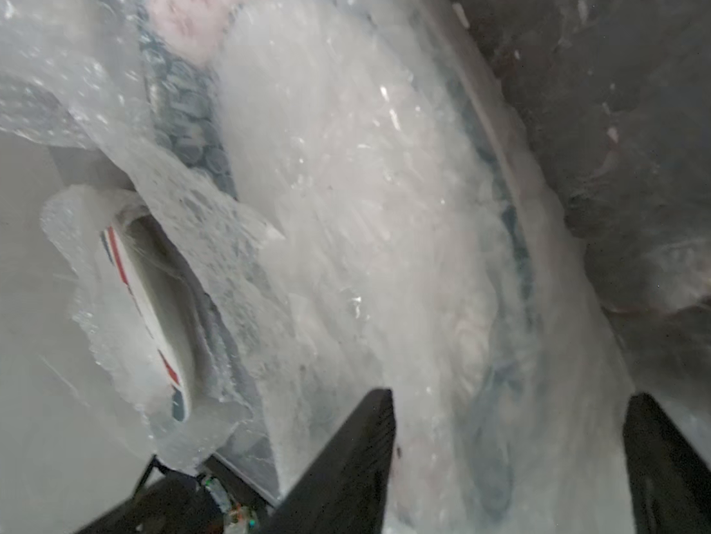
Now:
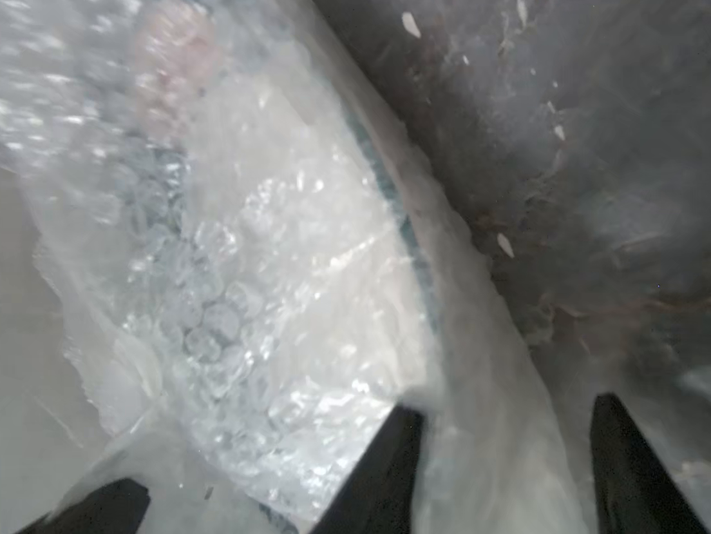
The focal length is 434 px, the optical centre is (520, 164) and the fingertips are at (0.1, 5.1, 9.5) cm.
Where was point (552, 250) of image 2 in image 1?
[595, 248]
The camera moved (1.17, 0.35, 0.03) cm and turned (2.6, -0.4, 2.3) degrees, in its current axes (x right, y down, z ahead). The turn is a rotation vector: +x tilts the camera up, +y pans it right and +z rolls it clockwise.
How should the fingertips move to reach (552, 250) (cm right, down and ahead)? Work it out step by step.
Match in image 1: (595, 248)
Lens distortion: small
Corrected for the turn = (595, 248) rotated by (-2.6, 0.4, -2.3) degrees = (603, 266)
Disparity in x = 603 - 552 = 51 px
Pixels from centre = 603 - 520 = 83 px
Depth = (focal length * move right - pixels from centre * move ahead) / disparity = (434 * 1.17 - 83 * 0.03) / 51 = (507.78 - 2.49) / 51 = 505.29 / 51 = 9.9 cm
Right of the camera ≈ 0.7 cm
Down from the camera ≈ 1.8 cm
From the fingertips = (right, down, depth) - fingertips = (0.7, 1.8, 9.9) - (0.1, 5.1, 9.5) = (0.6, -3.3, 0.4) cm
Between the fingers? no
